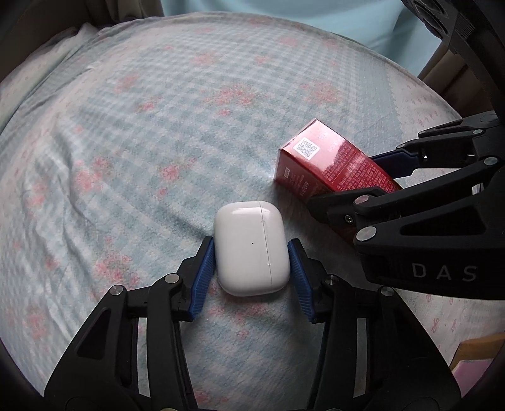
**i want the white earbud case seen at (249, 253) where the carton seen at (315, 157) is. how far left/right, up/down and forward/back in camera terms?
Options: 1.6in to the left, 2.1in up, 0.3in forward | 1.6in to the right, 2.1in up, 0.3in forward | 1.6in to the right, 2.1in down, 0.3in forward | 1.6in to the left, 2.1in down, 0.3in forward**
1.6in to the right, 2.1in up, 0.3in forward

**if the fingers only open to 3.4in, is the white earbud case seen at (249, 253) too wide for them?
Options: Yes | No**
No

